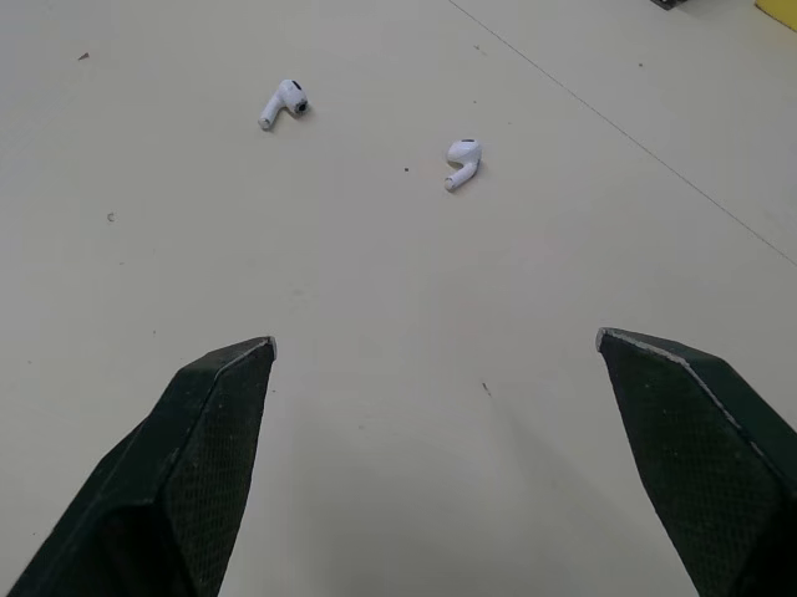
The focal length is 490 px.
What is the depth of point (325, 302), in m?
0.19
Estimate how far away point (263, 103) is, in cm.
24.1
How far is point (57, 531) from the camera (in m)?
0.06
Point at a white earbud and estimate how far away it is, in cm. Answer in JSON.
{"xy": [466, 152], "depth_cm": 23.1}
